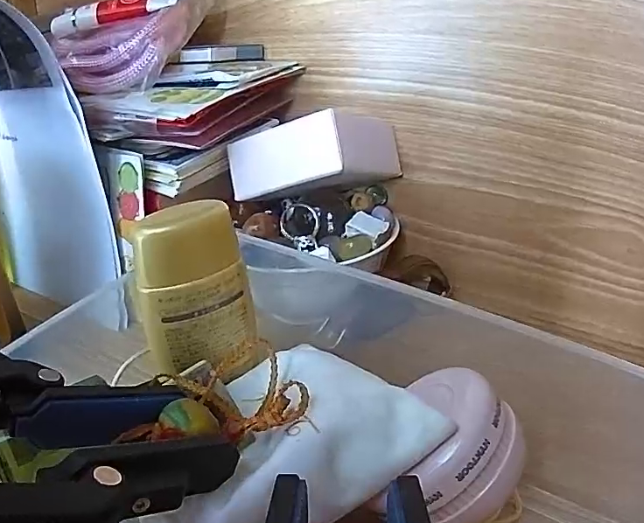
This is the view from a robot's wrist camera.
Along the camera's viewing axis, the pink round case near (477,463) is 15.3 cm out.
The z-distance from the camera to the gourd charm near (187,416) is 15.4 cm.
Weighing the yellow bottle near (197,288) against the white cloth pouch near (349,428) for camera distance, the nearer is the white cloth pouch.
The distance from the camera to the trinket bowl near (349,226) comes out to 30.0 cm.
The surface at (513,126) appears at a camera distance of 28.5 cm.
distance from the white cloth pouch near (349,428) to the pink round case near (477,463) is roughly 4.2 cm
